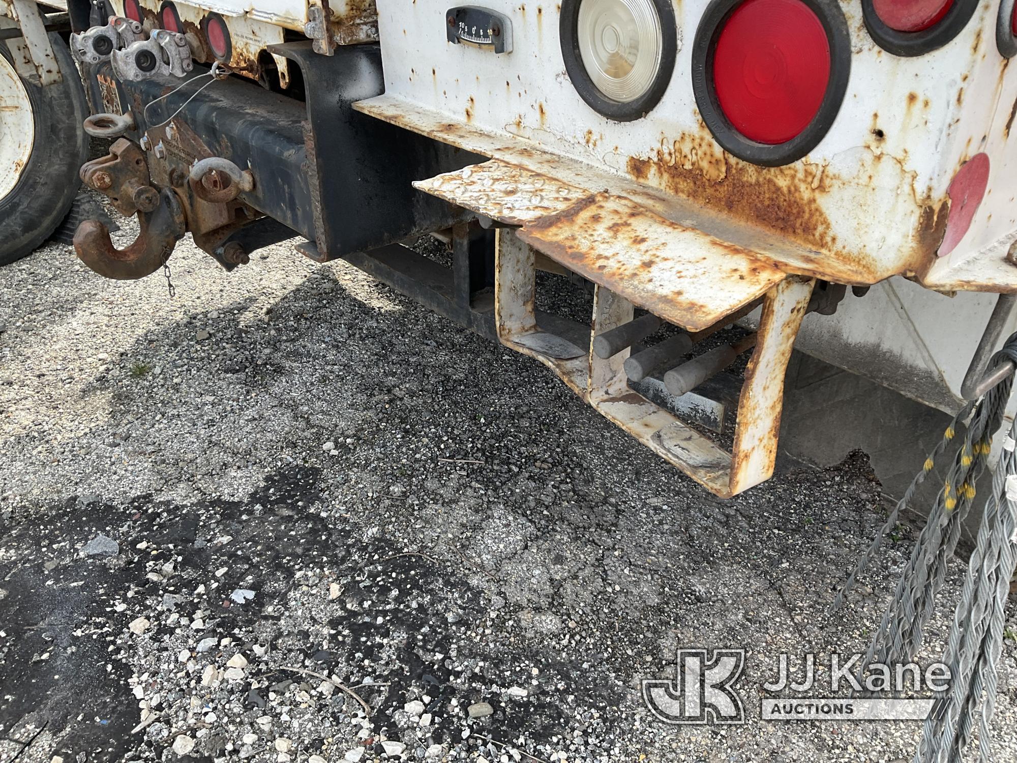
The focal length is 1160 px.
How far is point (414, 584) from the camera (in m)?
1.942
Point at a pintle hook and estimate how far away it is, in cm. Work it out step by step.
Position in the image: (141, 246)
Edge pixels: (82, 261), (185, 221)
Apparent size = sqrt((185 - 82)^2 + (261 - 221)^2) = 110 px
Physical size: about 19.0 cm
Depth = focal length * physical size / apparent size = 1160 * 19.0 / 110 = 200.4 cm
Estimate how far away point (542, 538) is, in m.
2.036
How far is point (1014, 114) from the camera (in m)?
1.335
